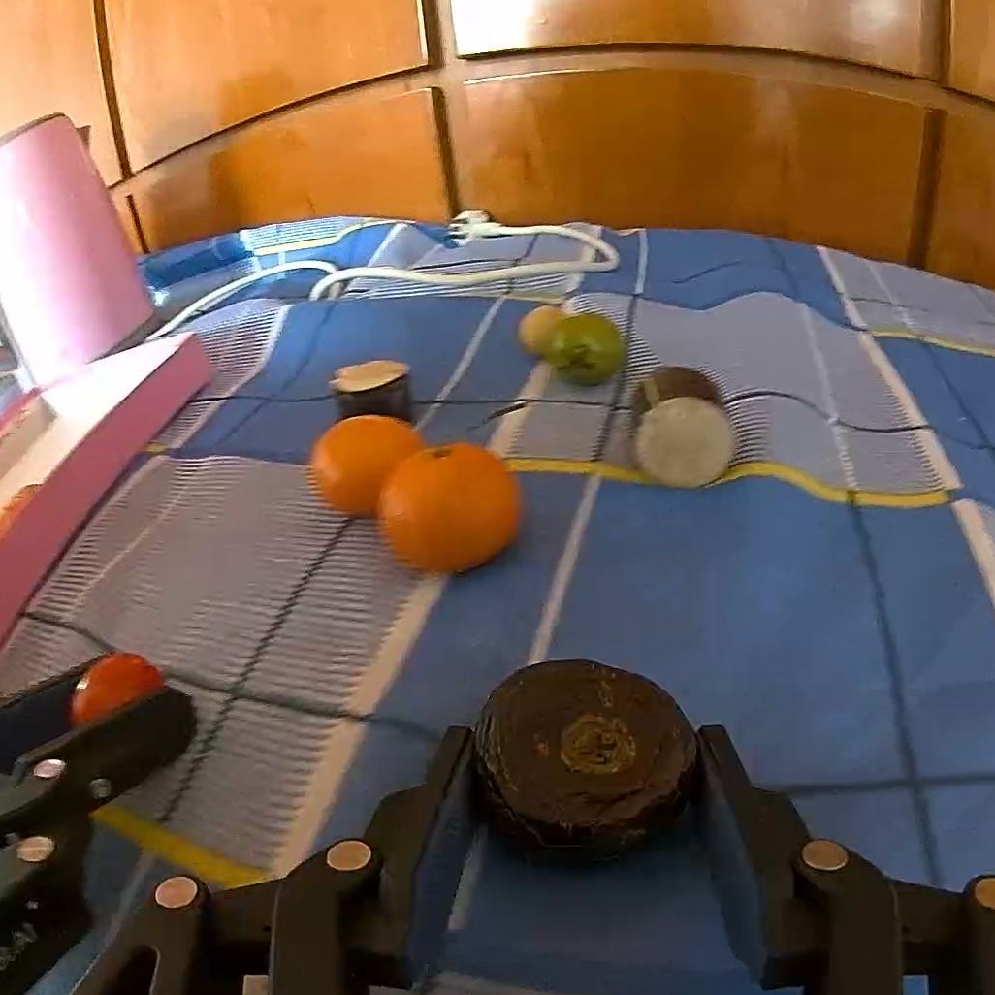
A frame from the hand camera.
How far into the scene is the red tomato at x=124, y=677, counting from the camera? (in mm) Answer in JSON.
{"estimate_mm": 120}
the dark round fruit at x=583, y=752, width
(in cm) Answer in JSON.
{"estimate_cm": 4.0}
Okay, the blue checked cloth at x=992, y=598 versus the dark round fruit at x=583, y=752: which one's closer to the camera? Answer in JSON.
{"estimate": "dark round fruit"}
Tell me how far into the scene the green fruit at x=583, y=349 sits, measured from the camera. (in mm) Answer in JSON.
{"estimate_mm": 233}
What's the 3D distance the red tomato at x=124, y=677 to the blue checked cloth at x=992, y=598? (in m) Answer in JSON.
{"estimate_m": 0.245}
